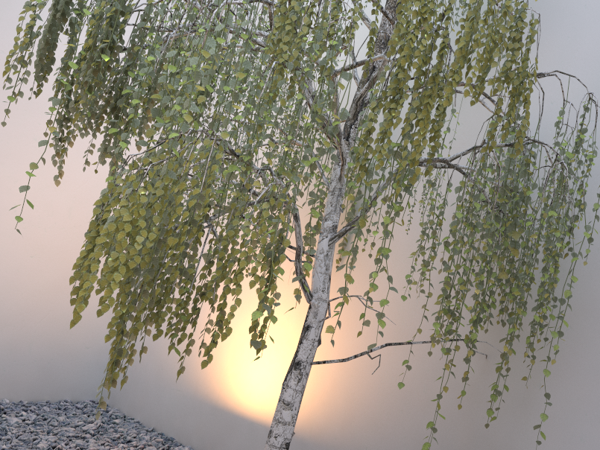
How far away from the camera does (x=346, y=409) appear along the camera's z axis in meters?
3.14

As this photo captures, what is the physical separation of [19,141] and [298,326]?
207cm

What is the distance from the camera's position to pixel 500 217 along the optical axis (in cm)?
203

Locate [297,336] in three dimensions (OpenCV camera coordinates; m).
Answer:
(0.00, 0.61, 3.52)

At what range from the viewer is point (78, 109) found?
8.48ft

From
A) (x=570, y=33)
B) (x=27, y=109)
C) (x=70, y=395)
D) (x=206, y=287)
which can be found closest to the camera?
(x=206, y=287)

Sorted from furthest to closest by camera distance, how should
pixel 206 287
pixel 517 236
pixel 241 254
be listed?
pixel 517 236, pixel 206 287, pixel 241 254

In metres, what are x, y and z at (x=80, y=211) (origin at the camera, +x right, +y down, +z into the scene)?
(-1.37, -0.08, 4.56)

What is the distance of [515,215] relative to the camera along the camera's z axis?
2063 mm

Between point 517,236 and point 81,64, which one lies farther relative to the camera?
point 81,64

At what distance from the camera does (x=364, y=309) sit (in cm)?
322

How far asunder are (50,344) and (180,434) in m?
1.10

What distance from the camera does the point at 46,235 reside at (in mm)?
4442

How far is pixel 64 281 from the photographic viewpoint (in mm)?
4536

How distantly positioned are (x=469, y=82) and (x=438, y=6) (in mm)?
393

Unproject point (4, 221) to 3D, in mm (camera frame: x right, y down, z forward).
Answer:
(-1694, -7, 4286)

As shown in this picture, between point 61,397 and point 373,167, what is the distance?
10.4 ft

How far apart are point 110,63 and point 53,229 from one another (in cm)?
242

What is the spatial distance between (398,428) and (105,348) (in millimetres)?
2557

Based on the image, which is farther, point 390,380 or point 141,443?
point 141,443

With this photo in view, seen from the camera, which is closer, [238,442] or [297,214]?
[297,214]

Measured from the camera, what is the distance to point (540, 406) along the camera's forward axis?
2390 millimetres

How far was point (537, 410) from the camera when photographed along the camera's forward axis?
2.39 m
